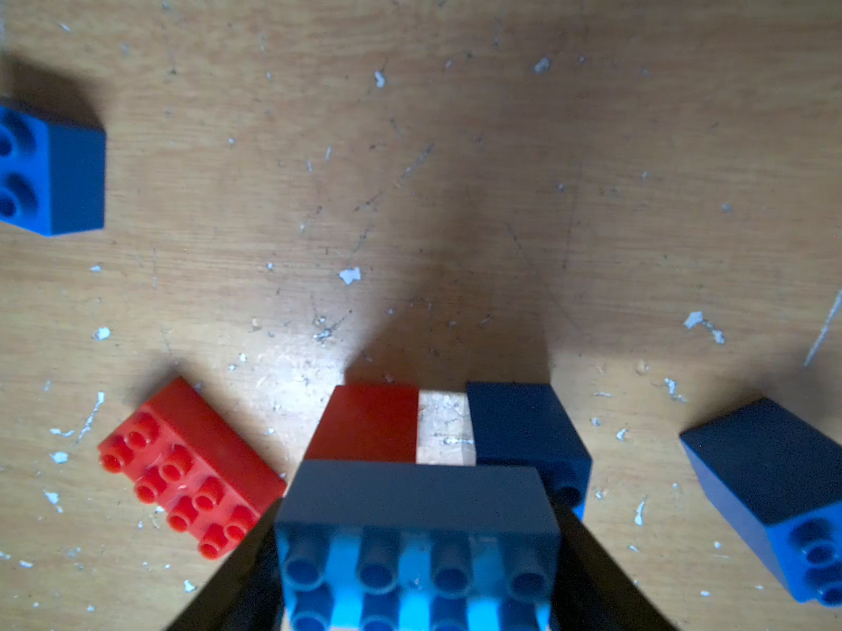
Question: Using a camera frame where z increases straight out from the lens, is the z value of the light blue long brick near column 417, row 492 larger than that of the red-orange square brick near column 365, row 424?
Answer: no

Question: If the red-orange square brick near column 365, row 424 and the dark blue square brick near column 520, row 426 swapped places, which way would the dark blue square brick near column 520, row 426 have to move across the image, left or right?
Answer: left

Question: Trimming a strip off just one side edge, which side, left or right, would you crop to cut out the red-orange square brick near column 365, row 424 but keep the dark blue square brick near column 520, row 426?
Answer: left

Question: Which direction should the light blue long brick near column 417, row 492 be pushed, toward the camera or away from the camera, so it ends up the same distance from the lens as the red-orange square brick near column 365, row 424?
Answer: away from the camera

